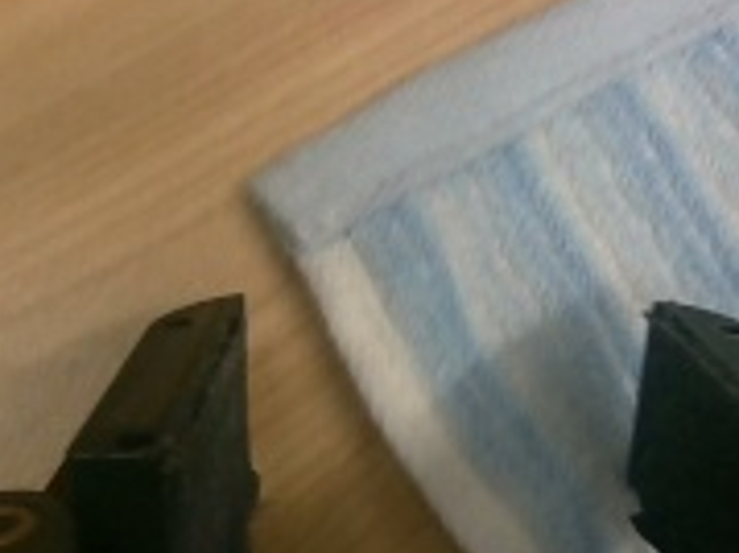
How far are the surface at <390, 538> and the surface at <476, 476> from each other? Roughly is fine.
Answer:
Around 14 mm.
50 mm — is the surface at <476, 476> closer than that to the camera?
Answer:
no
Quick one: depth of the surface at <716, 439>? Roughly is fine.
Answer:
Roughly 82 mm.
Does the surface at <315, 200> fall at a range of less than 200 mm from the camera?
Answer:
yes
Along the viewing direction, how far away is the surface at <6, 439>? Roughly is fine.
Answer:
107 mm, roughly.
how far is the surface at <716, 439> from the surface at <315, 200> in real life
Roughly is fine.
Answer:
I get 59 mm.
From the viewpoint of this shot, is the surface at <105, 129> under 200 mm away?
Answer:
yes
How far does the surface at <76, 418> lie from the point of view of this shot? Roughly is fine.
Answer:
Its depth is about 108 mm.
